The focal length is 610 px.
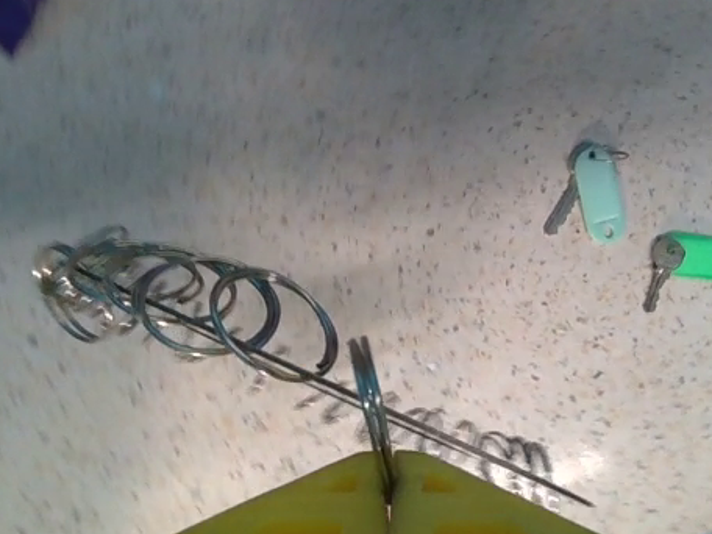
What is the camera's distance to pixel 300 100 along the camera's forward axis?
10.98 inches

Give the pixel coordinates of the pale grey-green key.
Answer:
(597, 192)

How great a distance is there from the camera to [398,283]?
0.926 ft

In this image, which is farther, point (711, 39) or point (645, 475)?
point (711, 39)

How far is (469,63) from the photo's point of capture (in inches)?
11.58

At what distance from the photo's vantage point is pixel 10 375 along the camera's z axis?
0.829 feet

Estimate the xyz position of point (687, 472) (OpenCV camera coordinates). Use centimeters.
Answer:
(17.0, 10.5, 30.2)

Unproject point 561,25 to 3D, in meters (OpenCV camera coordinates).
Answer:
(0.105, -0.123, 0.304)

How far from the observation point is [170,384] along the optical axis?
0.863 ft

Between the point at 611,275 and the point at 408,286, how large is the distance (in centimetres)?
10.6

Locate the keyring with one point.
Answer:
[291,367]

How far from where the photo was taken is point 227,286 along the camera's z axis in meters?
0.27

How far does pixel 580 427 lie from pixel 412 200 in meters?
0.14

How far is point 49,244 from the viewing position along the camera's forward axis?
25.8 cm

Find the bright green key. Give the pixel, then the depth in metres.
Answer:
[695, 258], 0.307 metres

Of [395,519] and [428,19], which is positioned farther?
[428,19]

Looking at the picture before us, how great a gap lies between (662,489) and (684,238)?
5.06 inches

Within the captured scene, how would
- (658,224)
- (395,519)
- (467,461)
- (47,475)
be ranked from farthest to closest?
1. (658,224)
2. (467,461)
3. (47,475)
4. (395,519)

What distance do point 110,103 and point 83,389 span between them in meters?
0.12

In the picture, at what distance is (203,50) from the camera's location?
0.27 meters
